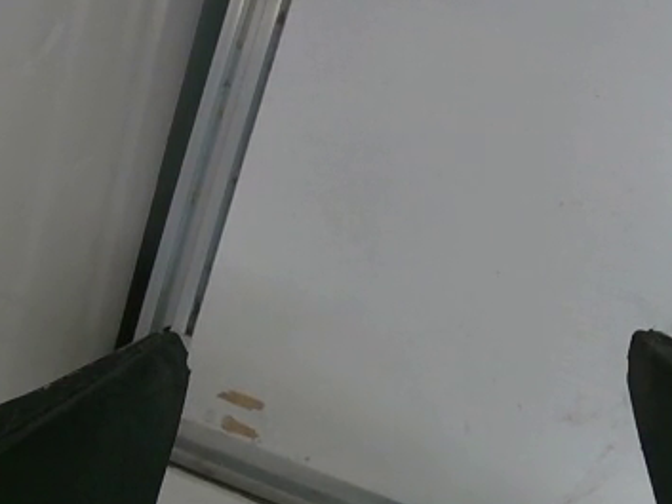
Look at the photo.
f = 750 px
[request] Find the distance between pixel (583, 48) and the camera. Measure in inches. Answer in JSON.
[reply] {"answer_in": 17}
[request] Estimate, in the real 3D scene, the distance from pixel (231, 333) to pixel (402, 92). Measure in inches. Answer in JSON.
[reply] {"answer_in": 7}
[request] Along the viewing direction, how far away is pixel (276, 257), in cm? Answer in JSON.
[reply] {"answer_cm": 48}
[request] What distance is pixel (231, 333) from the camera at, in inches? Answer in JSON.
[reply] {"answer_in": 19}
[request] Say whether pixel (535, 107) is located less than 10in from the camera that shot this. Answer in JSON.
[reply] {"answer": false}
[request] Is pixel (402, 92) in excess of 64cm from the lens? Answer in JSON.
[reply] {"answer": false}
